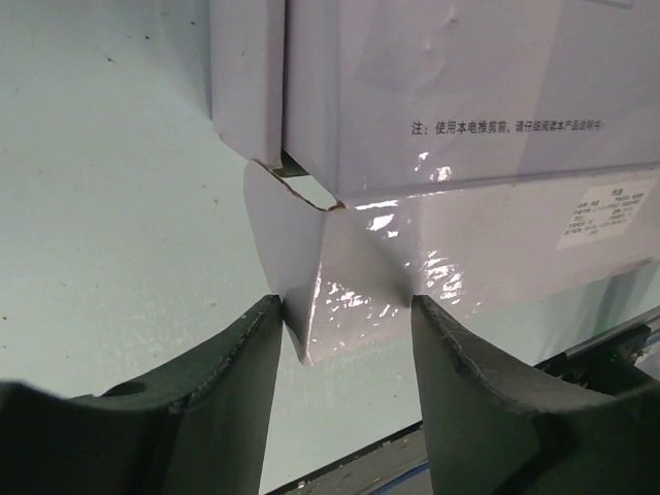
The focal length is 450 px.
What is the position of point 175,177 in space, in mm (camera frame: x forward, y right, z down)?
(188, -64, -29)

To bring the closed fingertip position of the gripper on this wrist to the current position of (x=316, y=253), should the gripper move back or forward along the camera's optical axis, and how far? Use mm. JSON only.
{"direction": "back", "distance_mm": 37}

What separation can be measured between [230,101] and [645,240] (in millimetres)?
193

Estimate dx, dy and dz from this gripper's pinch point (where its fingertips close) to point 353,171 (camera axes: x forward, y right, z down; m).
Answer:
(-0.044, -0.001, -0.037)

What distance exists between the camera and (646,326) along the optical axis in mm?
533

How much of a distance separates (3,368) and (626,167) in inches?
10.19

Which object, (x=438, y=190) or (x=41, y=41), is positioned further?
(x=41, y=41)

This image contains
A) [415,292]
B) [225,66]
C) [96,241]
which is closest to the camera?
[415,292]

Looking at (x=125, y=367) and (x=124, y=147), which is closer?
(x=124, y=147)

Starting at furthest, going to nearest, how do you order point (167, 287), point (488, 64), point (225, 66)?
point (167, 287) > point (225, 66) > point (488, 64)

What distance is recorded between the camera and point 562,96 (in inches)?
5.05

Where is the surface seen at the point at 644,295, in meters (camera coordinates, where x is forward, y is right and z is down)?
(0.500, 0.371, 0.057)

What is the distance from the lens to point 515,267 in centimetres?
15.2

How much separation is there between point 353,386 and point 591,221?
0.199 meters

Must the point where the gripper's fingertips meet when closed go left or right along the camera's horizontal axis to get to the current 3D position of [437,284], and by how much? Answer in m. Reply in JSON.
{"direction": "right", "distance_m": 0.027}

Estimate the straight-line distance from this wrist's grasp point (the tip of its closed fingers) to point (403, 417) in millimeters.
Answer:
247

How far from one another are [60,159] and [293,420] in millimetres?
207

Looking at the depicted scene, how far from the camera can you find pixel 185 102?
0.177 m

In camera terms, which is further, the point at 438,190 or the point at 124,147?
the point at 124,147

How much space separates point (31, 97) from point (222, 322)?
12.6 centimetres

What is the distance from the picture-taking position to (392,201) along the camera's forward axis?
0.110 m

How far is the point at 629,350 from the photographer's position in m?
0.524

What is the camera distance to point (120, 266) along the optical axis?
19.3 centimetres

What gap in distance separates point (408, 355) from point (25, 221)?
0.813 ft

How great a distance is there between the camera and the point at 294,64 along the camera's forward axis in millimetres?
115

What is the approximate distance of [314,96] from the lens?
108mm

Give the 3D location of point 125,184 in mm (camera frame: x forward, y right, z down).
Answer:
(180, -81, -25)
